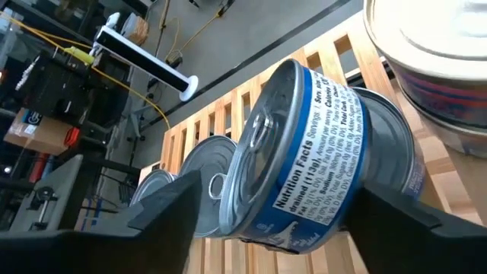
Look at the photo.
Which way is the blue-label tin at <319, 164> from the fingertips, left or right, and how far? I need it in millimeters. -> About 13 mm right.
